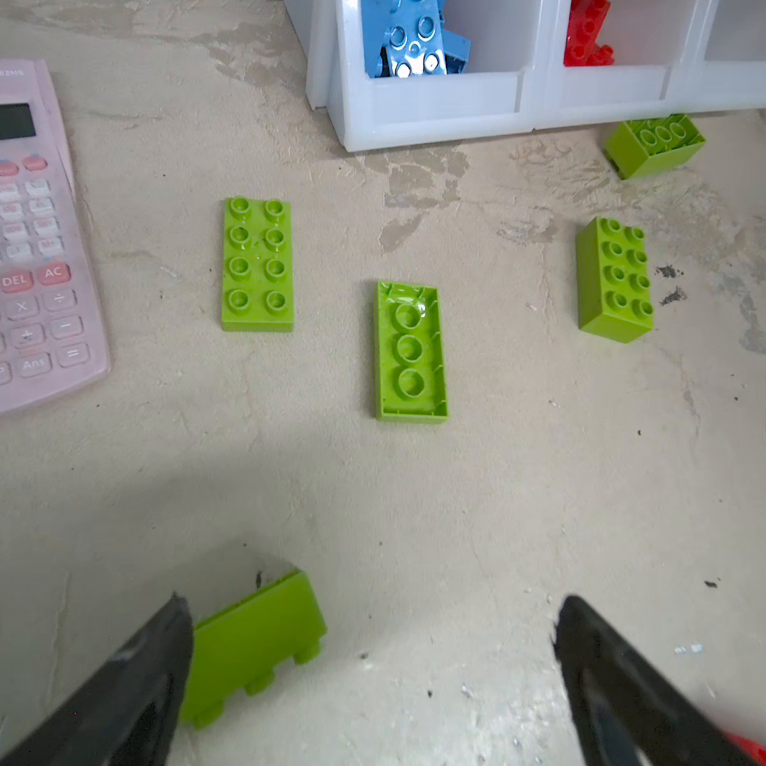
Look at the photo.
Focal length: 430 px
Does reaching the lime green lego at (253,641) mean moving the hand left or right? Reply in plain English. Should be left.
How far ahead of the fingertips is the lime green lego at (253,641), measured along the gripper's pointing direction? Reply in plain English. 2 centimeters from the fingertips.
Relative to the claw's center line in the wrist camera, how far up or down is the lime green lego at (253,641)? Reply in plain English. Looks like 4 centimeters down.
